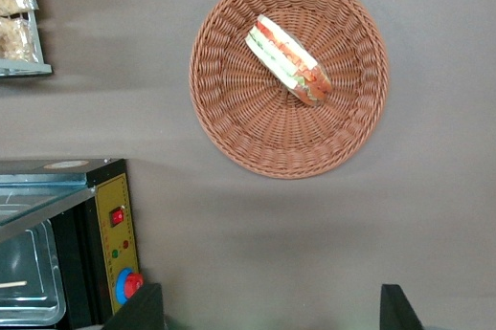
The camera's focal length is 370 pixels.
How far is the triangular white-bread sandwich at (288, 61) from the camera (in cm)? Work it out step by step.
True size ≈ 14.9 cm
Edges: (253, 26), (324, 97)
Size in the image = √((324 - 253)² + (97 - 26)²) = 100 px
Depth = focal length · true size / size in the image = 370 · 14.9 / 100 = 55.1 cm
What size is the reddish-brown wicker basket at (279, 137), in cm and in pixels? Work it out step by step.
True size ≈ 29.1 cm
Edges: (217, 4), (360, 147)
Size in the image = √((360 - 217)² + (147 - 4)²) = 202 px
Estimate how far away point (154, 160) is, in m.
0.631
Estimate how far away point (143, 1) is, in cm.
57.6
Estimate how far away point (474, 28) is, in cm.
57.3
